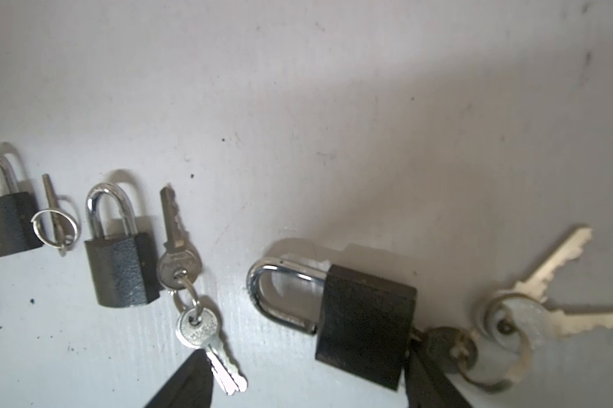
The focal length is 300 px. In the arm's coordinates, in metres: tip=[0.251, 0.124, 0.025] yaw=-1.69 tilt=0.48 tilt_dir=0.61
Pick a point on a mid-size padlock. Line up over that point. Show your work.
Mid-size padlock: pixel (8, 210)
Spot straight below the gripper: (312, 352)
Offset right in the image ≈ -0.160 m
Offset up in the image ≈ 0.036 m
Image right, in the arm's axes = (cos(yaw), sin(yaw)) = (cos(-1.69), sin(-1.69)) = (-0.119, -0.993)
Image up, in the arm's axes = (-sin(yaw), cos(yaw)) = (0.993, -0.119)
Move = offset right · image right + offset up · image up = -0.160 · (-0.119, -0.993) + 0.036 · (0.993, -0.119) = (0.055, 0.155) m
New position = tip + move = (0.251, 0.124) + (0.055, 0.155) = (0.306, 0.279) m
Length of the move = √(0.055² + 0.155²) = 0.164 m
Lined up before the move (within 0.02 m)? 0.164 ≥ 0.02, so no
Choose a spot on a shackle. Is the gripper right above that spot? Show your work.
Shackle: pixel (106, 187)
Spot straight below the gripper: (312, 352)
Offset right in the image ≈ -0.096 m
Offset up in the image ≈ 0.049 m
Image right, in the arm's axes = (cos(yaw), sin(yaw)) = (cos(-1.69), sin(-1.69)) = (-0.119, -0.993)
Image up, in the arm's axes = (-sin(yaw), cos(yaw)) = (0.993, -0.119)
Move = offset right · image right + offset up · image up = -0.096 · (-0.119, -0.993) + 0.049 · (0.993, -0.119) = (0.060, 0.089) m
New position = tip + move = (0.251, 0.124) + (0.060, 0.089) = (0.311, 0.213) m
Length of the move = √(0.060² + 0.089²) = 0.107 m
Lined up (within 0.02 m)? 0.107 ≥ 0.02, so no
